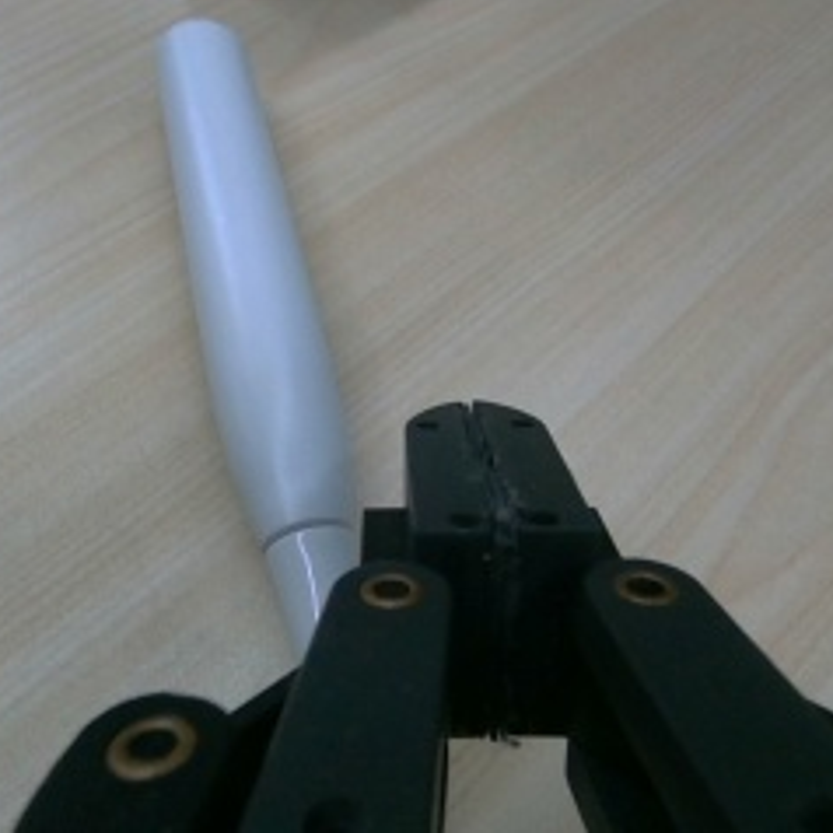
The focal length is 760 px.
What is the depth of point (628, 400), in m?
0.165
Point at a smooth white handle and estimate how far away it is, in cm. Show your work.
Position in the image: (271, 383)
Opposite edges: (206, 346), (315, 320)
Apparent size = sqrt((315 - 206)**2 + (346 - 320)**2) = 112 px
Physical size ~ 2.3 cm
Distance = focal length * physical size / apparent size = 760 * 2.3 / 112 = 15.6 cm
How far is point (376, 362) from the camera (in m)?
0.171
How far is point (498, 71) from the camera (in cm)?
22.9
